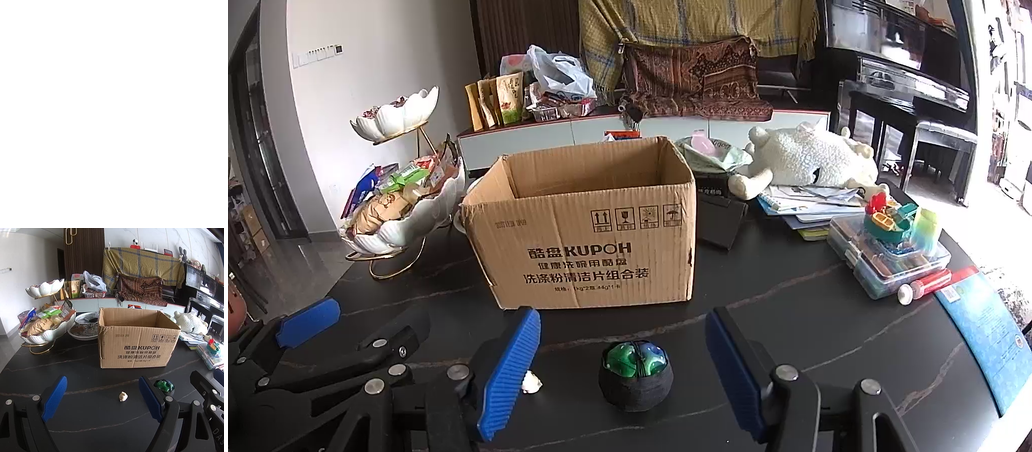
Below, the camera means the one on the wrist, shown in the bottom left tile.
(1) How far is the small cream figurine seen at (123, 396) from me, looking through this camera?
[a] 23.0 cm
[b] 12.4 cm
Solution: a
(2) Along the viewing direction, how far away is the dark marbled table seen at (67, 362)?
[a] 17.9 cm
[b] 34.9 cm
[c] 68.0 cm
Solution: b
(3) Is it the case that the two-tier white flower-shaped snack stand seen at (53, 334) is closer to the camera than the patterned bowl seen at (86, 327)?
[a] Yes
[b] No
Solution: a
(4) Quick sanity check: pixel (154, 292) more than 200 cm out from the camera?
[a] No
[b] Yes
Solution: a
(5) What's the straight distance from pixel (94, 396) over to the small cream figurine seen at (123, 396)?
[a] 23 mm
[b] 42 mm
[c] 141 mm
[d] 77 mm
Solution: d
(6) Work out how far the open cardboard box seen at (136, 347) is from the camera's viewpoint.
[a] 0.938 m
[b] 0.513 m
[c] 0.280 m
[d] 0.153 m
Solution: c
